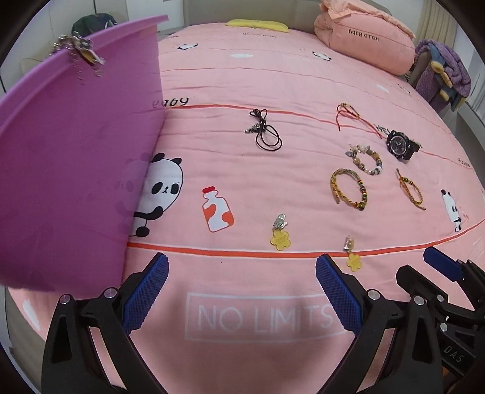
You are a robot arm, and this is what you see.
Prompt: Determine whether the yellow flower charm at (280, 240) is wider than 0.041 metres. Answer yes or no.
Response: no

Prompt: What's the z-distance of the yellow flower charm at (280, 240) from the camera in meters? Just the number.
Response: 0.179

